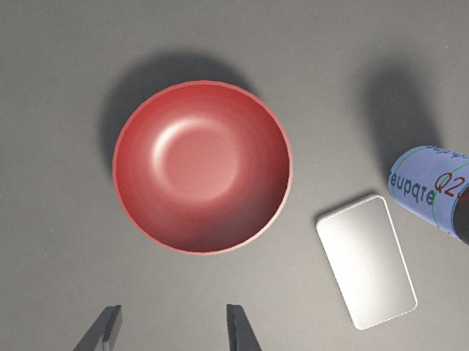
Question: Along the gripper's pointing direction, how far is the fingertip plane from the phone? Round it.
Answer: 24 cm.

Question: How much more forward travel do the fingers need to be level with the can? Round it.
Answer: 15 cm.

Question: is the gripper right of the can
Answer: Nope.

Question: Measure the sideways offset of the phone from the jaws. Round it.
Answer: Right: 19 cm.

